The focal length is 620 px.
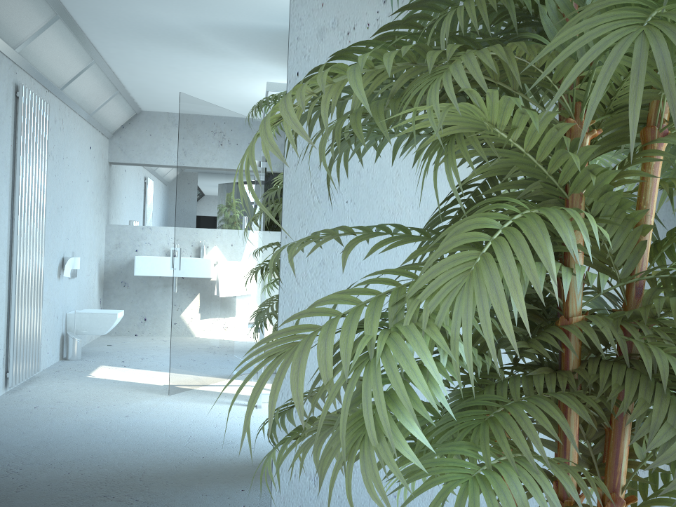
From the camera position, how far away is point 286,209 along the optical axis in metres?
1.87

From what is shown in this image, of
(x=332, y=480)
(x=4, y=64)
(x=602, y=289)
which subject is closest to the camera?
(x=332, y=480)

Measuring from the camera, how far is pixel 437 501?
636mm

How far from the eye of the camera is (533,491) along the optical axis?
62cm

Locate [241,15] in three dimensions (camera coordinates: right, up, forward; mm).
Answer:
(-288, 710, 1865)

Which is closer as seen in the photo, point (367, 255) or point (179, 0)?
point (367, 255)

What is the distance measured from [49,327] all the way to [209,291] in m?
0.46

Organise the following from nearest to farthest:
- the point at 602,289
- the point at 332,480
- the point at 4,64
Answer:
the point at 332,480, the point at 602,289, the point at 4,64

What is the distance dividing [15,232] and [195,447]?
2.65ft

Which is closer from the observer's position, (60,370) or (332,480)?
(332,480)

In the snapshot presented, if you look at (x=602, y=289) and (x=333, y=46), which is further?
(x=333, y=46)

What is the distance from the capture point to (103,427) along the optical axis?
1812 mm

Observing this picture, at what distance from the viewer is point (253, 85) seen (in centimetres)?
187

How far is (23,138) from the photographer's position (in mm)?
1777

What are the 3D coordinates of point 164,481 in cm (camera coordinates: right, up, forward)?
(-51, -67, 184)

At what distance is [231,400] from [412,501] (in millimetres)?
651

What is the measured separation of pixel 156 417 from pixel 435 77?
148 cm

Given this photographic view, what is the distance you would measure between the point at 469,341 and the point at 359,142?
56cm

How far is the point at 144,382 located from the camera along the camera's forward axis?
72.0 inches

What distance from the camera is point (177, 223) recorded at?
6.04 feet

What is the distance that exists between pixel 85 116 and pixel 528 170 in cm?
142

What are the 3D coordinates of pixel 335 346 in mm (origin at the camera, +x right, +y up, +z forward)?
(-3, -97, 648)

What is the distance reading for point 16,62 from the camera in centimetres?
177
